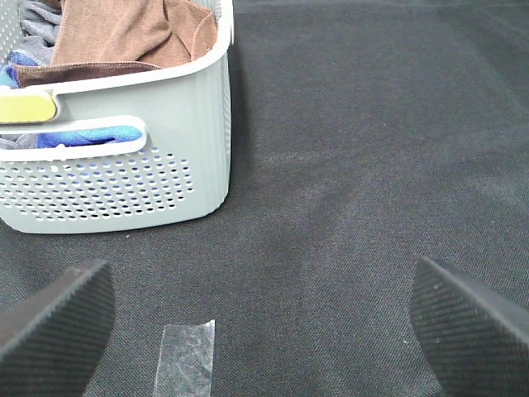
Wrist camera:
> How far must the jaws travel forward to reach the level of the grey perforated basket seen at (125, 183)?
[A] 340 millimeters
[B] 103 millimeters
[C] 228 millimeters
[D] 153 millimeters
C
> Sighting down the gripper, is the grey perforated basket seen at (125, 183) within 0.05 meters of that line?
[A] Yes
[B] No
B
